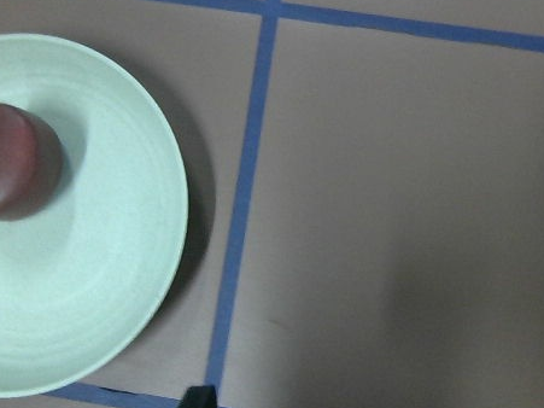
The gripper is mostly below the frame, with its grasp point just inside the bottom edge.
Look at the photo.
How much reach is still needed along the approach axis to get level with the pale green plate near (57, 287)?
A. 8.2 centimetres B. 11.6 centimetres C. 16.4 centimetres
C
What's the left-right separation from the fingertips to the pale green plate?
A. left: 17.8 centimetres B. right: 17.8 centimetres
A
